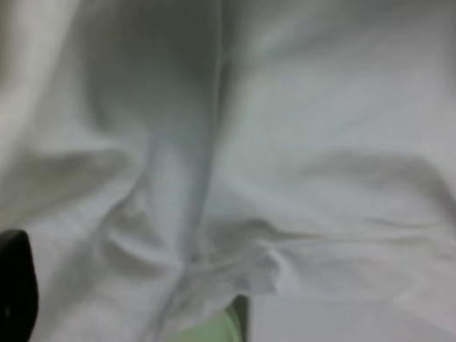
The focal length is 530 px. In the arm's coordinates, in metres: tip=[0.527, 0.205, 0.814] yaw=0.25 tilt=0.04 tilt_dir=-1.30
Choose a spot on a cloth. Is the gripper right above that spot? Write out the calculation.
Cloth: at (275, 121)
Spot straight below the gripper: (236, 123)
Gap right in the picture ≈ 0.014 m
Gap up in the picture ≈ 0.001 m
Picture right, in the arm's axes = (cos(yaw), sin(yaw)) = (cos(0.25), sin(0.25)) = (0.969, 0.247)
Picture up, in the arm's axes = (-sin(yaw), cos(yaw)) = (-0.247, 0.969)
Move = gap right × picture right + gap up × picture up = 0.014 × (0.969, 0.247) + 0.001 × (-0.247, 0.969) = (0.013, 0.004) m
Goal = tip + move = (0.527, 0.205) + (0.013, 0.004) = (0.540, 0.209) m
Length of the move = √(0.013² + 0.004²) = 0.014 m
Lined up (within 0.02 m)? 0.014 < 0.02, so yes
